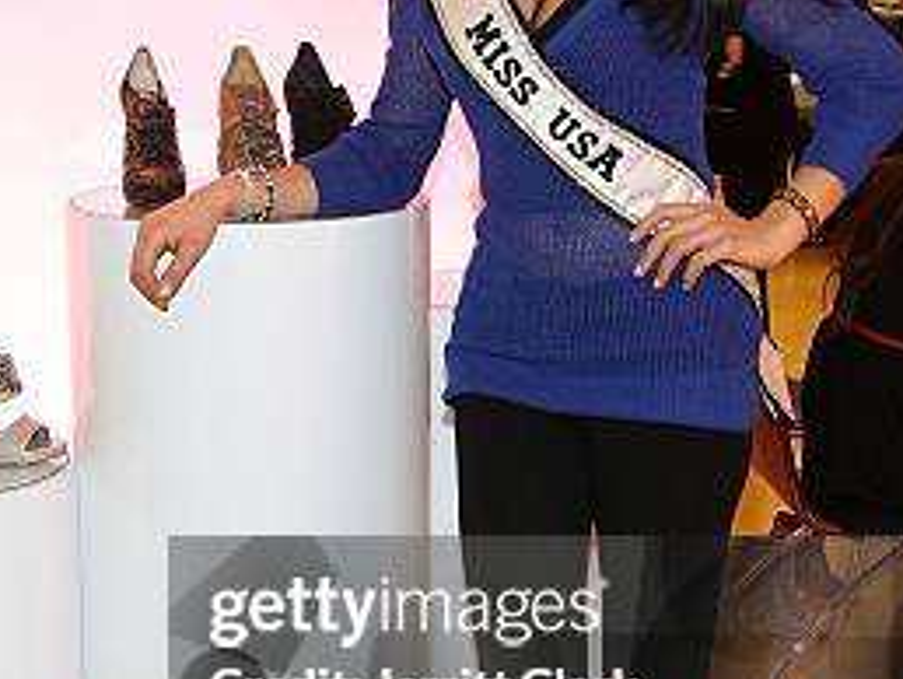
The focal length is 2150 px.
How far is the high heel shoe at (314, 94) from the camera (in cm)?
280.7
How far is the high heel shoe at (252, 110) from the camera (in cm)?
266.2
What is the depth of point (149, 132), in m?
2.623
